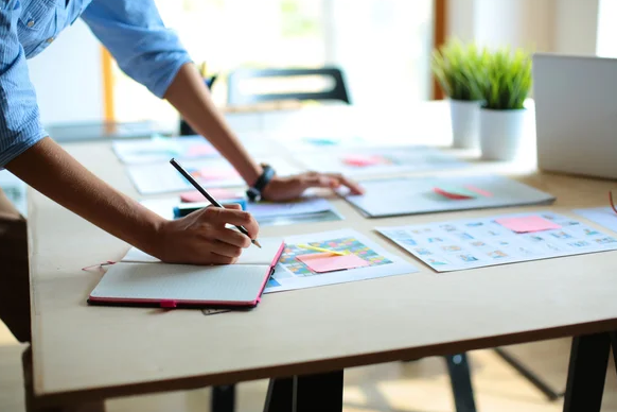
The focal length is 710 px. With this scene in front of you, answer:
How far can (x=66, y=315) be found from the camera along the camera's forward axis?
2.78 ft

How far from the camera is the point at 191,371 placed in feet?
2.31

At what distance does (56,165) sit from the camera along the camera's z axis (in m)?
0.96

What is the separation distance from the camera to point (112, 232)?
3.28ft

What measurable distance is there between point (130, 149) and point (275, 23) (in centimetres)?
211

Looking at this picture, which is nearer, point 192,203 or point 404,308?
point 404,308

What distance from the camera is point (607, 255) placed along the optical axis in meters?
1.03

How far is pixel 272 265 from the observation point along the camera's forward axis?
986 millimetres

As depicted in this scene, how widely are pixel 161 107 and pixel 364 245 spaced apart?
9.00ft

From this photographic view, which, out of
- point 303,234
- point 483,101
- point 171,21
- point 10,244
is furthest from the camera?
point 171,21

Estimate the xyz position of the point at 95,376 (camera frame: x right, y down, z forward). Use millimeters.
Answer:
(-208, 167, 700)

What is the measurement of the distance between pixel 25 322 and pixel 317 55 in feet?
8.91

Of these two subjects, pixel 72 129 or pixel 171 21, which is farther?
pixel 171 21

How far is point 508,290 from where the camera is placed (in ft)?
2.97

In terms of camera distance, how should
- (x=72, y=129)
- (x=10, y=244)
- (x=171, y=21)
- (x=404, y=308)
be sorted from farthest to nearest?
(x=171, y=21) → (x=72, y=129) → (x=10, y=244) → (x=404, y=308)

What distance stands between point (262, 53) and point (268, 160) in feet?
7.30

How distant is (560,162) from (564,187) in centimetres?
12

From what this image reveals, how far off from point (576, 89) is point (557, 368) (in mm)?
995

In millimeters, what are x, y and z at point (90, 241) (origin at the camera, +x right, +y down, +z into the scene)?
(-346, 56, 1136)

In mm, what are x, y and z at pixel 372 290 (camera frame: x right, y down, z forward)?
(82, 108, 915)

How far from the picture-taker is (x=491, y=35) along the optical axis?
3075mm

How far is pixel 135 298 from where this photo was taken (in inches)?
34.5

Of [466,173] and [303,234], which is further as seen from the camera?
[466,173]
